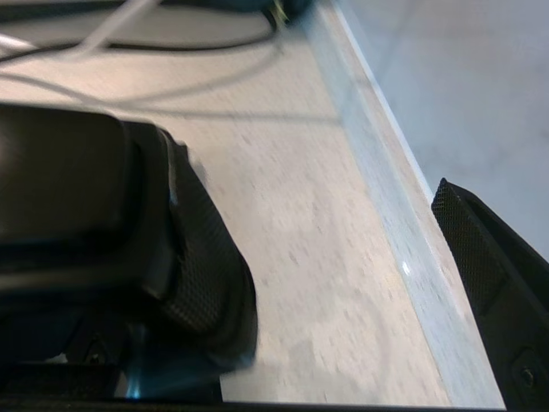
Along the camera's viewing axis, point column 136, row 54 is 31 cm out.
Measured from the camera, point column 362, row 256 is 25 cm away.
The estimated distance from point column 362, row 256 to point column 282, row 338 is 8 cm.
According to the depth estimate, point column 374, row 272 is 24 cm from the camera.
